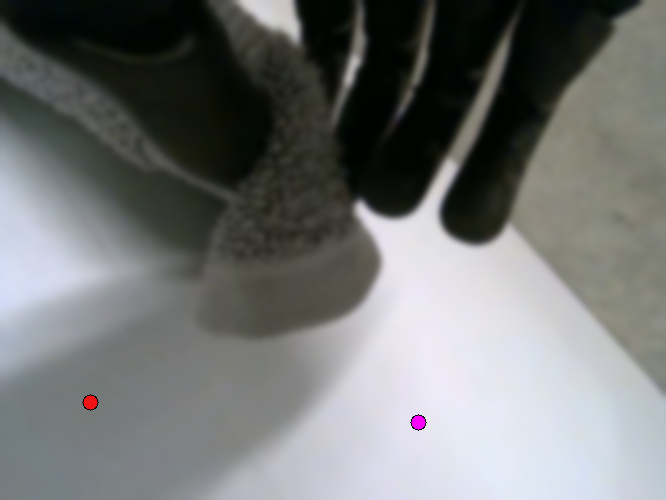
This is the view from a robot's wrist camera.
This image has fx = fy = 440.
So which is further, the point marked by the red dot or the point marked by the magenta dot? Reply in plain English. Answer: Comparing the point marked by the red dot with the point marked by the magenta dot, the object at greater depth is the point marked by the magenta dot.
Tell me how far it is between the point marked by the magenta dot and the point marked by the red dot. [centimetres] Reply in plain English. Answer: distance from the point marked by the magenta dot to the point marked by the red dot is roughly 16.0 cm
